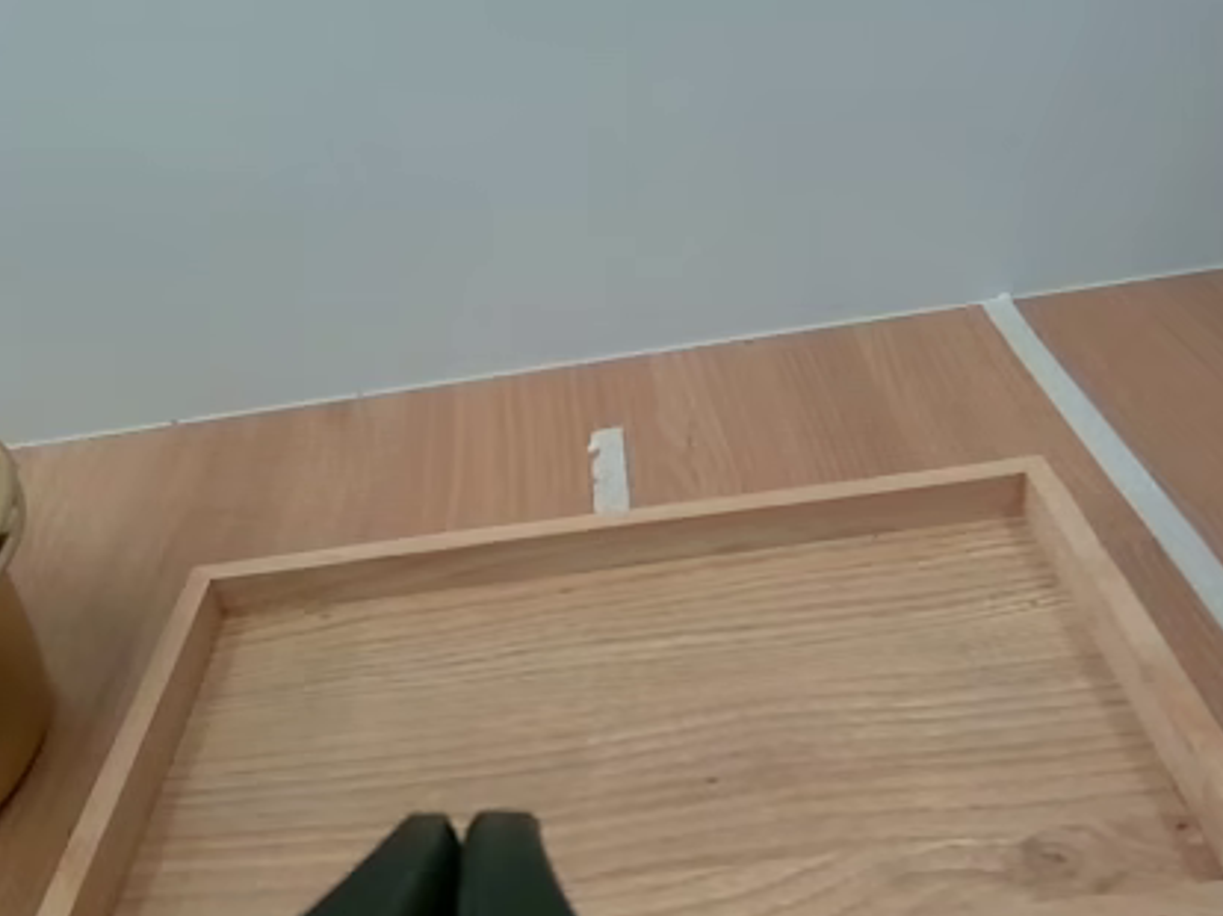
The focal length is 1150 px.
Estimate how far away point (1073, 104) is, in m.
0.423
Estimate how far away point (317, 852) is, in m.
0.272
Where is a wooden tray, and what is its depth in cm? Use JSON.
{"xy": [867, 760], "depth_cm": 27.2}
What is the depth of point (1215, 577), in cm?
31.7
